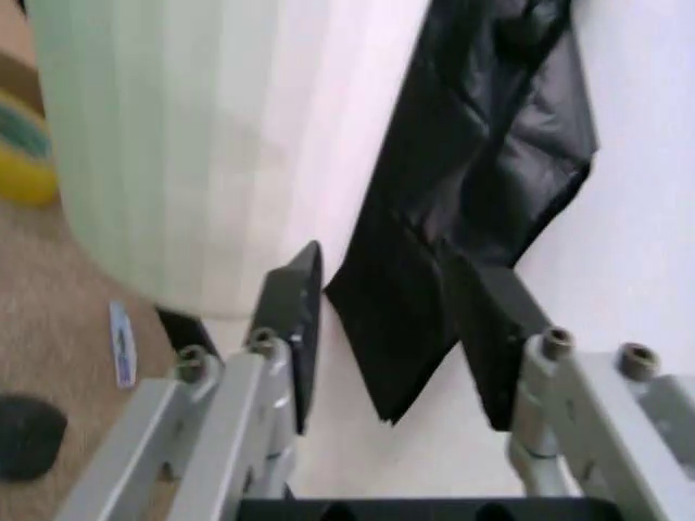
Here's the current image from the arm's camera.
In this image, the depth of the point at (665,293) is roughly 332 millimeters.
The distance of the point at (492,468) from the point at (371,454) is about 130 millimeters.
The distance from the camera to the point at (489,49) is 382 millimeters.
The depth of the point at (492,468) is 367 millimeters.
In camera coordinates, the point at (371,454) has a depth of 409 millimeters.
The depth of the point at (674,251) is 333 millimeters.
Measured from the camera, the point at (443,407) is 388 millimeters away.
